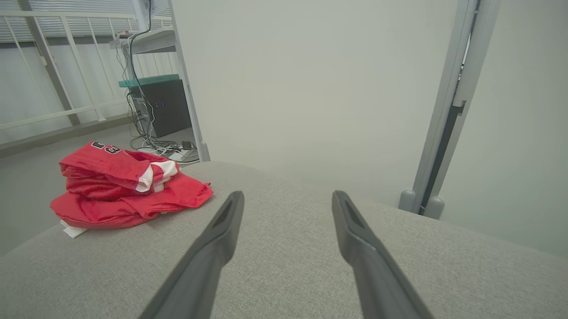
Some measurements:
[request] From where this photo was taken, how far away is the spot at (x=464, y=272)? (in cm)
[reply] 25
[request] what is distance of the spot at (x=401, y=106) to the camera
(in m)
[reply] 0.57
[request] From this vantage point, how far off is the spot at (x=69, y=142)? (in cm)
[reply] 231
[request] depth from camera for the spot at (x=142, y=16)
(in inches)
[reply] 53
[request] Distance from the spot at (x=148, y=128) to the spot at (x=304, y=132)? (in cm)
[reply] 187
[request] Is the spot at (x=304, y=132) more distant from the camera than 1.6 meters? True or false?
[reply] False
